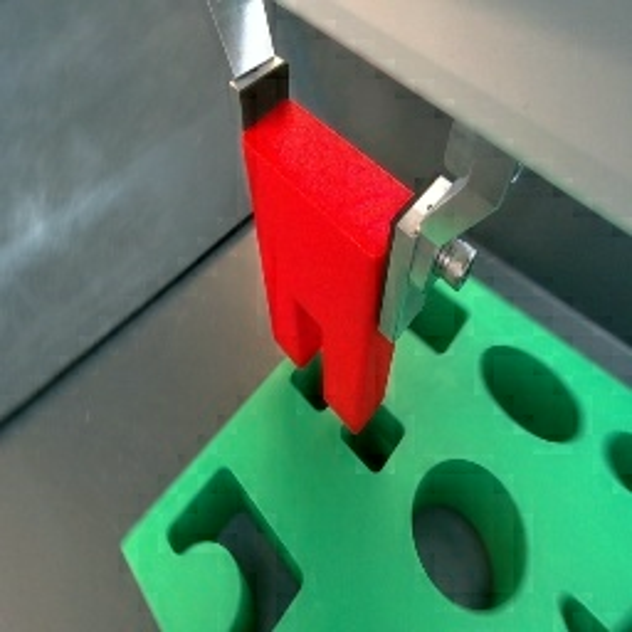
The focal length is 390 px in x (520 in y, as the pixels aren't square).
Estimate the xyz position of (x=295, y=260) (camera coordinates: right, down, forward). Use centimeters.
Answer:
(-0.5, -1.6, 14.8)

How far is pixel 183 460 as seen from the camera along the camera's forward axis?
0.257 metres

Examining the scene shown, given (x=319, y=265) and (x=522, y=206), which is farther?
(x=522, y=206)

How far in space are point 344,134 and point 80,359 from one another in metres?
0.293

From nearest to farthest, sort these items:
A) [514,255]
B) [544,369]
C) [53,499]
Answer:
[544,369]
[53,499]
[514,255]

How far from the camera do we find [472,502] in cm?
21.3

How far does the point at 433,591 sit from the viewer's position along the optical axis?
6.65 inches

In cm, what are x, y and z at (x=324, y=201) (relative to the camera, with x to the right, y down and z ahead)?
(0.5, -2.7, 12.1)

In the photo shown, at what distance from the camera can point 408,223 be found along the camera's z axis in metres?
0.106

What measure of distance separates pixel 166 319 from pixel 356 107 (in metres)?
0.233

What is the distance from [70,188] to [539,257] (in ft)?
1.232

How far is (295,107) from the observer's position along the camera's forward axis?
0.140 metres

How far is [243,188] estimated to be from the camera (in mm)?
367

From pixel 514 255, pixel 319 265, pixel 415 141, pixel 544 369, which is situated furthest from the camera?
pixel 415 141

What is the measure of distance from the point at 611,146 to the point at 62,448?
314 millimetres

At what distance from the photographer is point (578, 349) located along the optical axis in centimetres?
28.1

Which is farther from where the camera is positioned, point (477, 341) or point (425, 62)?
point (477, 341)

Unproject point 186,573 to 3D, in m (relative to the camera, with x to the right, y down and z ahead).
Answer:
(-0.057, 0.090, 0.178)

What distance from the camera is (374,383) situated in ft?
0.548

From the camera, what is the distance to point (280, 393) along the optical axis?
222 mm

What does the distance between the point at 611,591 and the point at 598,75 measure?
0.180 m

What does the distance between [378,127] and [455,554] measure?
27.9 centimetres

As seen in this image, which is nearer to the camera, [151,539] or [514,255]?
[151,539]
